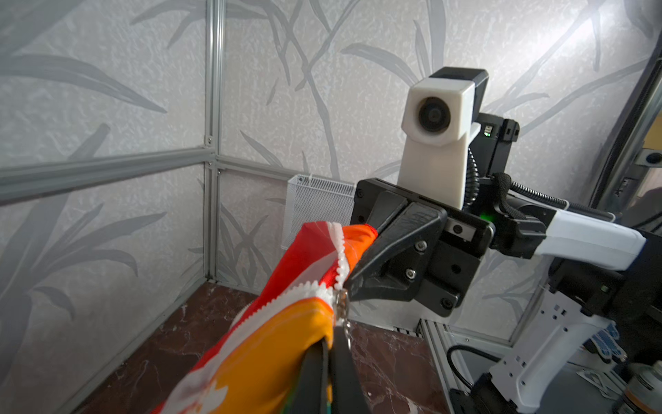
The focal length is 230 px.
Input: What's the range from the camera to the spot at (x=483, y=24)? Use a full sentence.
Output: In this image, the depth of the spot at (x=483, y=24) is roughly 53.1 cm.
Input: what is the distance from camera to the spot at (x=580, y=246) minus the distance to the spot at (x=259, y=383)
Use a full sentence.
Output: Relative to the camera, the spot at (x=580, y=246) is deeper than the spot at (x=259, y=383) by 21.7 cm.
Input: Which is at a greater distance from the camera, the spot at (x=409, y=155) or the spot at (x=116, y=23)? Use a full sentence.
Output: Of the two, the spot at (x=409, y=155) and the spot at (x=116, y=23), the farther is the spot at (x=116, y=23).
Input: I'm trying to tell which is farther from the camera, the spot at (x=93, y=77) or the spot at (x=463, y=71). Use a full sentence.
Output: Of the two, the spot at (x=93, y=77) and the spot at (x=463, y=71), the farther is the spot at (x=93, y=77).
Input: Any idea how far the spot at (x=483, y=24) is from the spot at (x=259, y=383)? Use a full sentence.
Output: As the crow flies, the spot at (x=483, y=24) to the spot at (x=259, y=383) is 73.9 cm.
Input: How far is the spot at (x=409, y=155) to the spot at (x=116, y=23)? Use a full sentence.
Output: The spot at (x=409, y=155) and the spot at (x=116, y=23) are 53.3 cm apart.
